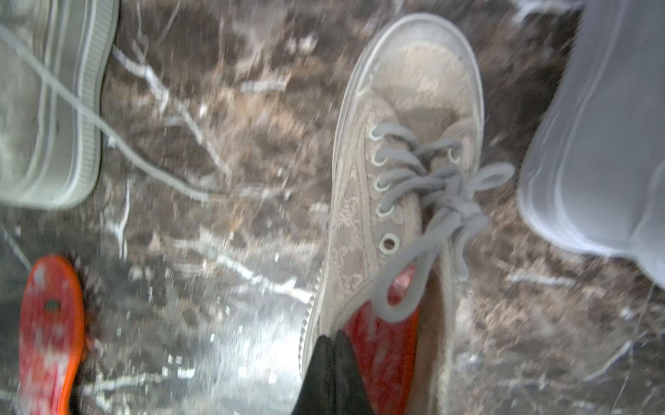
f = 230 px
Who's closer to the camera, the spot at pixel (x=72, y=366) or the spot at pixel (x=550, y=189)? the spot at pixel (x=550, y=189)
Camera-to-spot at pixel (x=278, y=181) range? ~8.1 inches
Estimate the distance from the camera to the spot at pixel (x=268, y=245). ~8.2 inches
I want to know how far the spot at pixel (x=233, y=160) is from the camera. ~8.3 inches
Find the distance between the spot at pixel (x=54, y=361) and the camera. ~8.8 inches
